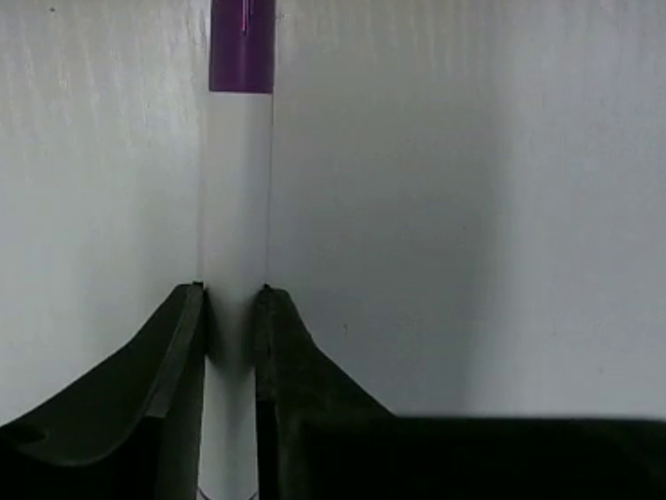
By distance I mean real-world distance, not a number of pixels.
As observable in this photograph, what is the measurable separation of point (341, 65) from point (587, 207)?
0.059 metres

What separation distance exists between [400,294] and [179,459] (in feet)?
0.222

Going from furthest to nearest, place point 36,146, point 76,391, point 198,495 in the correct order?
point 198,495, point 36,146, point 76,391

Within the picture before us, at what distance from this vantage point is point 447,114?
5.69 inches

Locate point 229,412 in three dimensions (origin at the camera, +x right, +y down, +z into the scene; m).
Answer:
(-0.022, 0.035, 0.152)

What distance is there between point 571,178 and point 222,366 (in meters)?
0.082

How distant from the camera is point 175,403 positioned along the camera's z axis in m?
0.093

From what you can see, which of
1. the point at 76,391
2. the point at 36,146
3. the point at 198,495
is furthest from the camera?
the point at 198,495

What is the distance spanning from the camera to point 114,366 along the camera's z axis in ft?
0.319

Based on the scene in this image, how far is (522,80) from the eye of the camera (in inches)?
5.67

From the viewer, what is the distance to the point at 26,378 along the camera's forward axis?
0.497 feet

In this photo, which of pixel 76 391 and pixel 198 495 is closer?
pixel 76 391

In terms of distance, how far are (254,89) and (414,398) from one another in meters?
0.075

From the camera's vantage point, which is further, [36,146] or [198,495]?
[198,495]

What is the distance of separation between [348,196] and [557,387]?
62 millimetres

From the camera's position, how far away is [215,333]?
14.7 centimetres

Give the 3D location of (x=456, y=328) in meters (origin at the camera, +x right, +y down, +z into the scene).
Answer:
(0.026, 0.017, 0.155)

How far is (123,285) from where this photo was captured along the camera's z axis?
14.8 cm

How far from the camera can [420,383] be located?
0.157 meters

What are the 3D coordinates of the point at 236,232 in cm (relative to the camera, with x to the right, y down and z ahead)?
(-1.9, -0.3, 14.0)

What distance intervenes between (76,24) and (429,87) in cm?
7.2

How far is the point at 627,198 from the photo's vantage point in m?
0.151

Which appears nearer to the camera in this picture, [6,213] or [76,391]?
[76,391]
